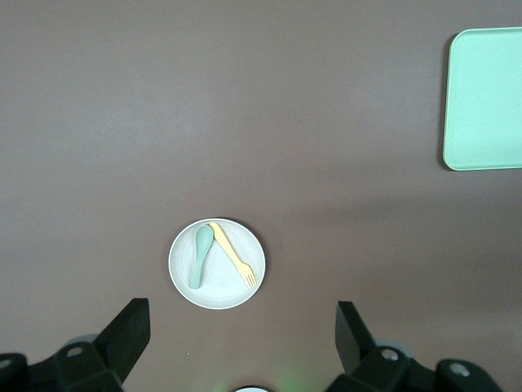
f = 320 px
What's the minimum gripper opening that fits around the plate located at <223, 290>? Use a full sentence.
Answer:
The plate located at <223, 290> is approximately 0.201 m in width.
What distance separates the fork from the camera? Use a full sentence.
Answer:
Relative to the camera, the fork sits at a depth of 0.670 m.
